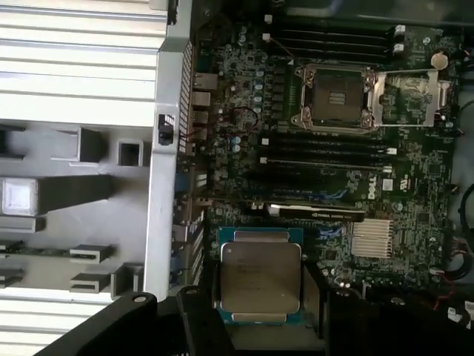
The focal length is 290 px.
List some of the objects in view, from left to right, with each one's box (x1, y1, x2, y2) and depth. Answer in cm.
- green computer motherboard: [196, 21, 463, 288], 34.0 cm
- silver heatsink: [351, 219, 393, 258], 34.0 cm

